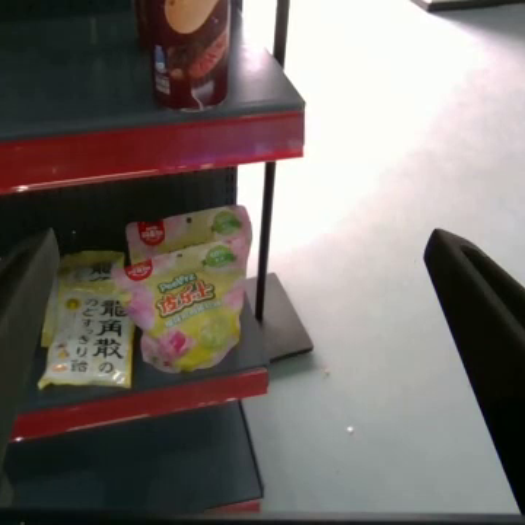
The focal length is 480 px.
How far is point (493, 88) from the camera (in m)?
2.601
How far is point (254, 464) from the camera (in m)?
1.037
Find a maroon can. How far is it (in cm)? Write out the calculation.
Location: (190, 22)
Opposite edges: (152, 55), (228, 55)
Apparent span = 228 - 152 = 76 px
True span: about 6.1 cm
Depth = focal length * true span / apparent span = 480 * 6.1 / 76 = 38.5 cm
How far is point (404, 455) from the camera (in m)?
1.299
